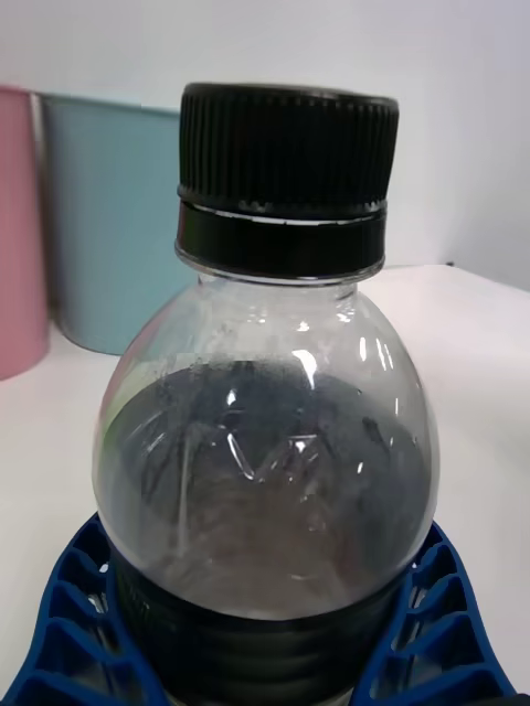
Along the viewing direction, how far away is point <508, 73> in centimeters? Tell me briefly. Maybe 77.2 cm.
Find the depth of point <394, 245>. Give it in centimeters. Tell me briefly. About 82.4 cm from the camera.
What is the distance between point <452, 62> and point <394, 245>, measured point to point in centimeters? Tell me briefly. Around 29.9 cm, point to point.
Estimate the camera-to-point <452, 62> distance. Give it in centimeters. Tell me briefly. Looks like 69.1 cm.
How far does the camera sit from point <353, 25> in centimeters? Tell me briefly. Estimated at 57.2 cm.
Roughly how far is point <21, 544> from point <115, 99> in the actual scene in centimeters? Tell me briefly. 44.0 cm
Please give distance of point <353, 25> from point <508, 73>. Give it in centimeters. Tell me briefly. About 38.4 cm apart.
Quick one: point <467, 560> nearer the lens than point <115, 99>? Yes.
